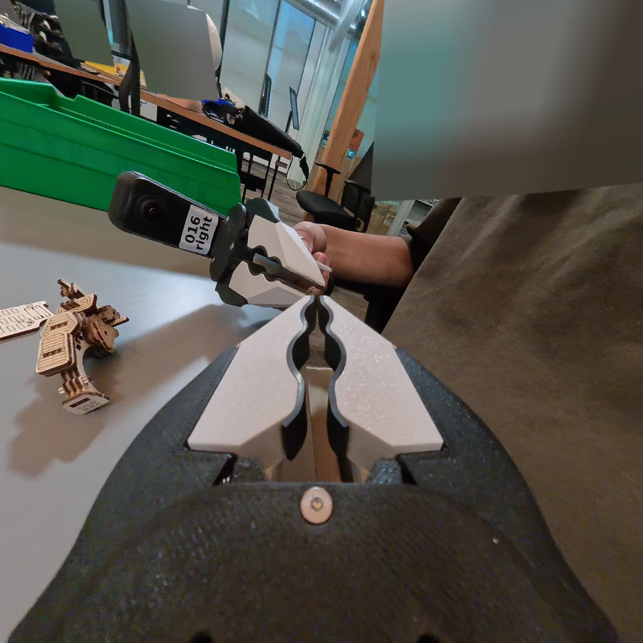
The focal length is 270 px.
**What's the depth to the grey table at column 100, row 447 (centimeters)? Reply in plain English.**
The distance between the lens and the grey table at column 100, row 447 is 14.8 cm.

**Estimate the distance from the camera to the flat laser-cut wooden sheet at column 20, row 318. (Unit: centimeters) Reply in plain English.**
The distance from the camera to the flat laser-cut wooden sheet at column 20, row 318 is 19.1 cm.

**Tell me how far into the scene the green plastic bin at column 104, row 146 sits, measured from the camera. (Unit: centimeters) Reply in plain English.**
From where the picture was taken, the green plastic bin at column 104, row 146 is about 32.0 cm away.

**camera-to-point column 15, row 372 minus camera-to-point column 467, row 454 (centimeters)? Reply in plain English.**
Point column 15, row 372 sits deeper in the scene than point column 467, row 454, by 10.1 cm.

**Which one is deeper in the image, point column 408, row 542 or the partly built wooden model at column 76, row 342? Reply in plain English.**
Between the partly built wooden model at column 76, row 342 and point column 408, row 542, the object deeper in the scene is the partly built wooden model at column 76, row 342.

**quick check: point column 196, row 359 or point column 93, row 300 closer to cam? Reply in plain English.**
Of point column 196, row 359 and point column 93, row 300, the camera is closer to point column 93, row 300.

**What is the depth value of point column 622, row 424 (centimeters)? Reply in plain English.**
The estimated depth of point column 622, row 424 from the camera is 11.5 cm.

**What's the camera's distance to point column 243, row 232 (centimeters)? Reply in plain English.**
Measured from the camera, point column 243, row 232 is 22.5 cm away.

